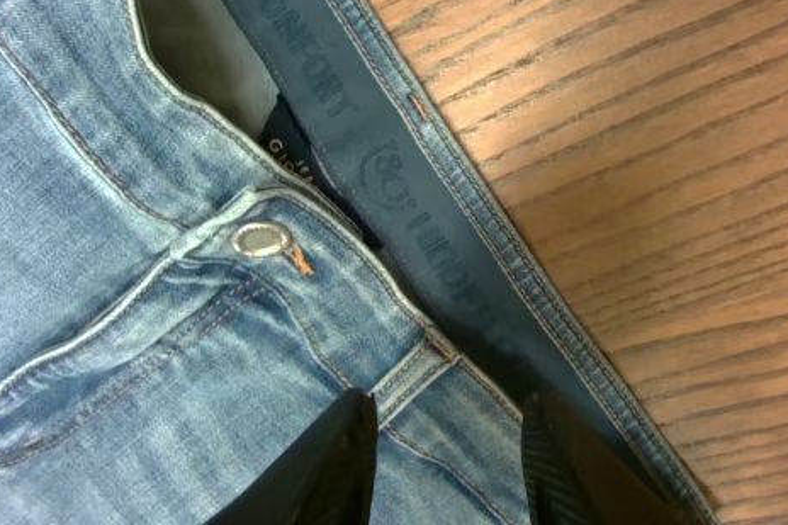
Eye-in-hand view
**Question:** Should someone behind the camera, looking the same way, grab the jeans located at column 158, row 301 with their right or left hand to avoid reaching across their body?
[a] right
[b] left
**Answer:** b

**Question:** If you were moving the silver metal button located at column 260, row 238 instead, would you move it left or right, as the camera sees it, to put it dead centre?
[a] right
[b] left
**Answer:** a

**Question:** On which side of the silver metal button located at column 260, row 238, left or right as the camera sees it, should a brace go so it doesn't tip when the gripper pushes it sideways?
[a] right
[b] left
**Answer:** b

